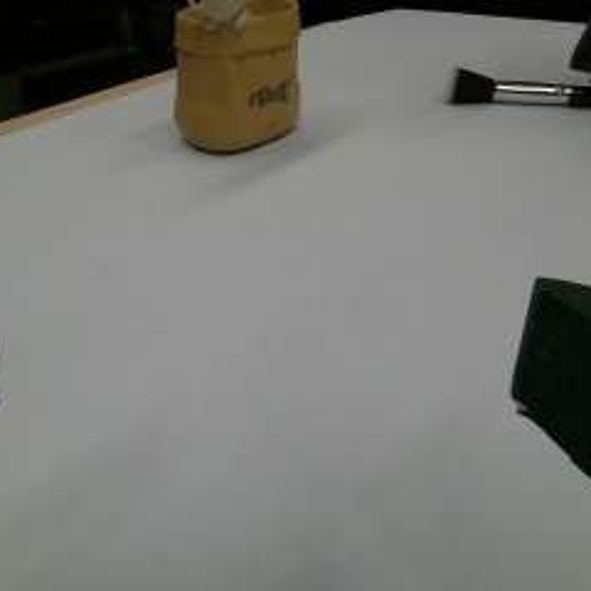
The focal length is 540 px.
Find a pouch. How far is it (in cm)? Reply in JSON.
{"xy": [237, 75], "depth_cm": 31.5}
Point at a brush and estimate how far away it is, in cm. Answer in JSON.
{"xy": [572, 92], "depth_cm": 35.2}
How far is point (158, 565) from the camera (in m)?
0.139
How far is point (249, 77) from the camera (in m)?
0.318
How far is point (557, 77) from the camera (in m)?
0.408
